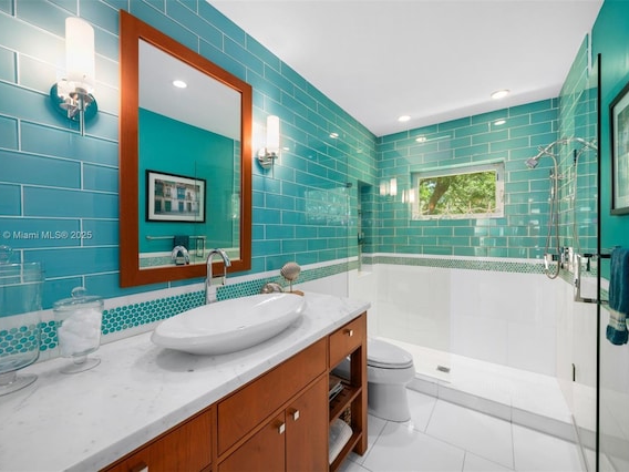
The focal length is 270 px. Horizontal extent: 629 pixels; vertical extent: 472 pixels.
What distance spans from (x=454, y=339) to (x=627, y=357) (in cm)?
179

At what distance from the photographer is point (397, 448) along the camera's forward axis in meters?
1.75

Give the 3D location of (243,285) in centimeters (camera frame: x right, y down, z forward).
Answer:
(-44, 30, 164)

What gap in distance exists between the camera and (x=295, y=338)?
1092 mm

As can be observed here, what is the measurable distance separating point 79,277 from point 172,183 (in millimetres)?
537

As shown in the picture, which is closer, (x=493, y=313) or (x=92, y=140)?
(x=92, y=140)

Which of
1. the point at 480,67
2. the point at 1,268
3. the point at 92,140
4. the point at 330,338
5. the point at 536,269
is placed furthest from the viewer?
the point at 536,269

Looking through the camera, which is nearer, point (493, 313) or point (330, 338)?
point (330, 338)

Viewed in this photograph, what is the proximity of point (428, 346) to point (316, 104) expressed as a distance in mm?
2526

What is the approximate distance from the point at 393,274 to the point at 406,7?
7.41ft

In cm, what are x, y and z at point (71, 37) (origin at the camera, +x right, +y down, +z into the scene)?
(-82, -67, 89)

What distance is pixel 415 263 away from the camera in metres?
2.99

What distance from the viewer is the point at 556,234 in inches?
94.6

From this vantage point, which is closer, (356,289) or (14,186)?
(14,186)

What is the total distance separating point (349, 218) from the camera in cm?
279

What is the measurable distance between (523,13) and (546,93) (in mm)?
1200

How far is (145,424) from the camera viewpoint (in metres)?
0.59

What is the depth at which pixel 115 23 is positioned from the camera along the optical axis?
3.50 feet

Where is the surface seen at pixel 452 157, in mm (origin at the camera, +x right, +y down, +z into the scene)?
(1435, -819, 2932)

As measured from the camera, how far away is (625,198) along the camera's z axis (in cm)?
122

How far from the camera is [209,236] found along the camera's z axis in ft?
4.75

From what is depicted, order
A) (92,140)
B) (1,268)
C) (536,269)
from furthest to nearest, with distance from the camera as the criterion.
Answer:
(536,269) → (92,140) → (1,268)

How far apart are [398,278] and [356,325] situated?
1.57 meters
